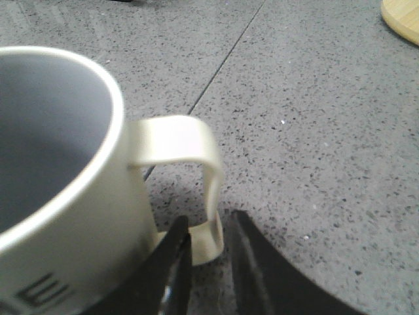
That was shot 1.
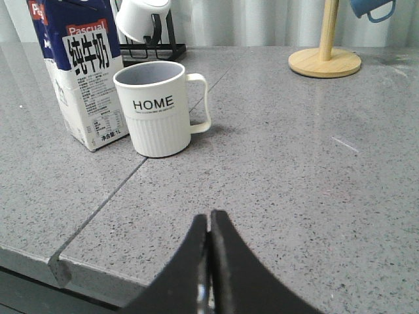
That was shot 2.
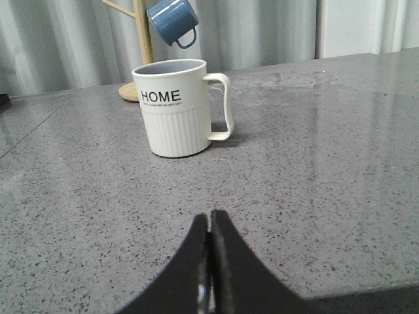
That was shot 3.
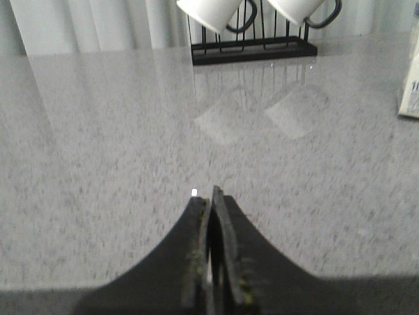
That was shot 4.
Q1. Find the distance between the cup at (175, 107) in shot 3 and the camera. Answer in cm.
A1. 33.9 centimeters

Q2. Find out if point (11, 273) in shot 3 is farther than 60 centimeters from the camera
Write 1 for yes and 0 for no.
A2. 0

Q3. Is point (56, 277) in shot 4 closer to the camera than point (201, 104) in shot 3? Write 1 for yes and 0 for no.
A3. 1

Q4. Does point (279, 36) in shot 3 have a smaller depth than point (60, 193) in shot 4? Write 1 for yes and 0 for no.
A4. 0

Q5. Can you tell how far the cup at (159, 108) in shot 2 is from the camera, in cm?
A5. 35.7 centimeters

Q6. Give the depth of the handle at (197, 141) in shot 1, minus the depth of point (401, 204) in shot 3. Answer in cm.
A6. -16.5 centimeters

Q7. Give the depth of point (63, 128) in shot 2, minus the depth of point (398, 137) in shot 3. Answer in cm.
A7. 12.3 centimeters

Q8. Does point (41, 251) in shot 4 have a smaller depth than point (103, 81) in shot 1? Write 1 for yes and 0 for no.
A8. 0

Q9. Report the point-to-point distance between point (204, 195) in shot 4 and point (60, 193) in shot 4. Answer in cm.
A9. 11.5 centimeters

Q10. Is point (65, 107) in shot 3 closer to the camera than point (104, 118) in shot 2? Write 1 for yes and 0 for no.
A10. 0

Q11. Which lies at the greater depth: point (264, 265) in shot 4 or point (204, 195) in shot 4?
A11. Point (204, 195) in shot 4

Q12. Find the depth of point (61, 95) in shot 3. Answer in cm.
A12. 71.0 centimeters

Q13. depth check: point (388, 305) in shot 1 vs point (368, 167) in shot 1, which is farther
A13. Point (368, 167) in shot 1

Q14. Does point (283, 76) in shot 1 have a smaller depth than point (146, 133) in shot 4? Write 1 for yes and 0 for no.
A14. 1

